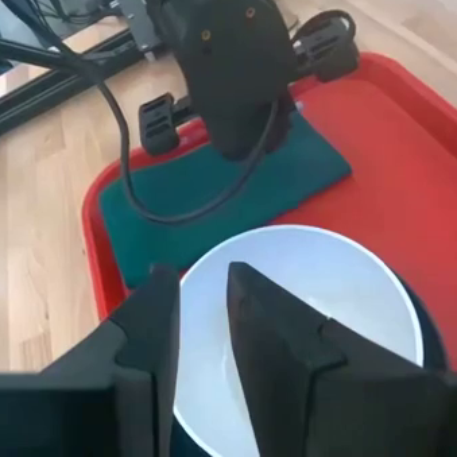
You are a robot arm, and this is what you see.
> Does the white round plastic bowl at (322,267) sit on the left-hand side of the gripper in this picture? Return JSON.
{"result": false}
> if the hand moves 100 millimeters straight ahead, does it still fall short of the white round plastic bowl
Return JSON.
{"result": true}
